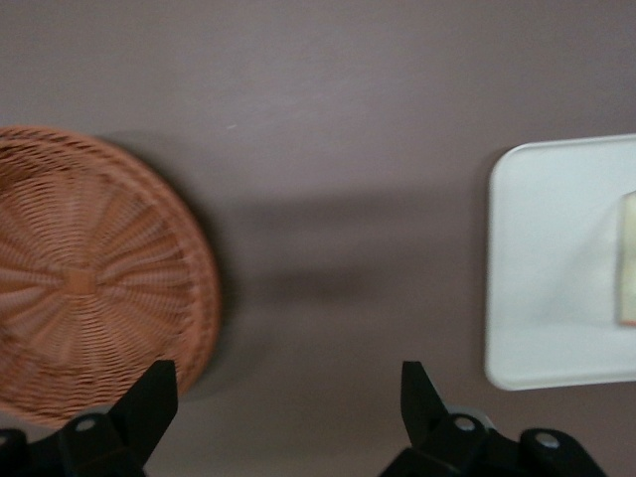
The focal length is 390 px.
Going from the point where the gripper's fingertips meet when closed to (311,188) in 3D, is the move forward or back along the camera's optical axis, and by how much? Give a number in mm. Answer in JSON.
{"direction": "forward", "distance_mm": 215}

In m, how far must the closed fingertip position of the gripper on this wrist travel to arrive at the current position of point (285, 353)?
0.269

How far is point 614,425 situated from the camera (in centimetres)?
44.9

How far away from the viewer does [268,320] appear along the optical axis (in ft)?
1.353

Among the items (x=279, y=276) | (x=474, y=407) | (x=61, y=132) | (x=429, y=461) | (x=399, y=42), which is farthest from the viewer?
(x=474, y=407)

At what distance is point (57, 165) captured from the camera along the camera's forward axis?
35.3 centimetres

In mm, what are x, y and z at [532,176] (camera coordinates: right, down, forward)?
(207, -66, 375)

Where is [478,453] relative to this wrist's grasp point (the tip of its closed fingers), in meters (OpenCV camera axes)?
(0.051, -0.001, -0.069)

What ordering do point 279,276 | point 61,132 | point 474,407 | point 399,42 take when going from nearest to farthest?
point 61,132
point 399,42
point 279,276
point 474,407

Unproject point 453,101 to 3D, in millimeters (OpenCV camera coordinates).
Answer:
(124, -133, 359)

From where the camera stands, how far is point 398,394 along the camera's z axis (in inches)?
17.21

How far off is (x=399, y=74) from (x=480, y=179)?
5.01 inches

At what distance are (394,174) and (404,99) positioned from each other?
0.069 m

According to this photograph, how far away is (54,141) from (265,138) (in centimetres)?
17.6

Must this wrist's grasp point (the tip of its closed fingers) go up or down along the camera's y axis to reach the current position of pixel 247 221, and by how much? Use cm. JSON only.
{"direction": "up", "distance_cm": 7.5}

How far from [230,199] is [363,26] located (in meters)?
0.201

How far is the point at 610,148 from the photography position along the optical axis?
1.210ft

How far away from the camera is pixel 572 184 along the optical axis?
1.236ft

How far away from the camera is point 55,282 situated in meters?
0.389

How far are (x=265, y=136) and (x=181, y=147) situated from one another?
82 mm

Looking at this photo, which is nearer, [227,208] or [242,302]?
[227,208]

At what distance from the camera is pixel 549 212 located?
383 mm

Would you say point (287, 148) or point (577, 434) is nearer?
point (287, 148)

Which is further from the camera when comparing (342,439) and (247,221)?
(342,439)

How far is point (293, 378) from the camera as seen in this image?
431 mm

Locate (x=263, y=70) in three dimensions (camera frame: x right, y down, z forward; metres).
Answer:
(-0.052, -0.159, 0.351)

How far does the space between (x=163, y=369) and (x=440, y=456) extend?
98 millimetres
